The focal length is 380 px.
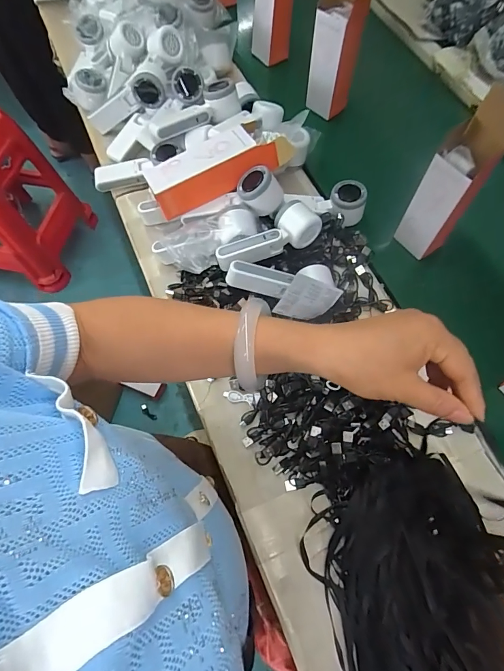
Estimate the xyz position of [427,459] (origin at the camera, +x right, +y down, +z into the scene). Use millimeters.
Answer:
(228, 161, 499)

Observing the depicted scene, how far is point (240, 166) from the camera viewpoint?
585 mm

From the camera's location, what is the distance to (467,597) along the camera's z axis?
0.418 m

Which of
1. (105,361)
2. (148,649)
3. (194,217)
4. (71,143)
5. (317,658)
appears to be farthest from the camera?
(71,143)

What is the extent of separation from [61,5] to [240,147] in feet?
2.295

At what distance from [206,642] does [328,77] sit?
806 millimetres

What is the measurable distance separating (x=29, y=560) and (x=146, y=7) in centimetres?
89.8

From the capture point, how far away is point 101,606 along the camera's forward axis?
18.5 centimetres

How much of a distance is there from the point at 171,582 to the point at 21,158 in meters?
1.370

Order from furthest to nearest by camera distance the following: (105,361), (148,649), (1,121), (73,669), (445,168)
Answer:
(1,121), (445,168), (105,361), (148,649), (73,669)

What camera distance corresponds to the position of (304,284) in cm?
55.5

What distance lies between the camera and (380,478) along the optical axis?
18.60 inches

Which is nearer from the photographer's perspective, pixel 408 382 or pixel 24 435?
pixel 24 435

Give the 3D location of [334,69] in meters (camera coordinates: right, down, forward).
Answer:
(0.144, -0.467, 0.674)

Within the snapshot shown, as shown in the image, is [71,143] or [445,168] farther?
[71,143]

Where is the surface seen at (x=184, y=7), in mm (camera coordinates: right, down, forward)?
(-129, -633, 739)

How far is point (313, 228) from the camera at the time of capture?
57.9 cm

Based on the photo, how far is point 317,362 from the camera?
0.268 m

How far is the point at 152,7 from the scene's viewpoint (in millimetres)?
717

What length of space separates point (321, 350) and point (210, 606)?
0.570 ft

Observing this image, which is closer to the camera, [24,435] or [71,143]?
[24,435]

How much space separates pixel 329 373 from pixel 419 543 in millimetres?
314

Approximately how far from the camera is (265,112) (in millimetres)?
669
